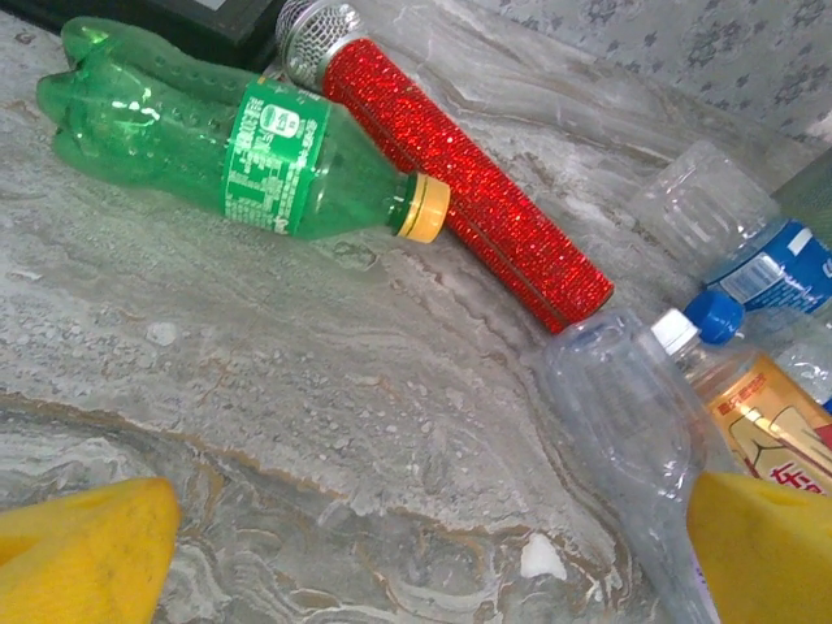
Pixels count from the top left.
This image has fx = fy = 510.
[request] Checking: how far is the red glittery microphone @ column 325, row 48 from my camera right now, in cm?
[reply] approximately 26.0 centimetres
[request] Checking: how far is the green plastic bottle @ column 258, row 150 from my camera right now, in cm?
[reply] approximately 19.2 centimetres
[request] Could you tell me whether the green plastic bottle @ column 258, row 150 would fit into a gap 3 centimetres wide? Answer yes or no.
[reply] no
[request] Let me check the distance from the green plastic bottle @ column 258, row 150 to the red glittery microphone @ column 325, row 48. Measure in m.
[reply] approximately 0.101 metres
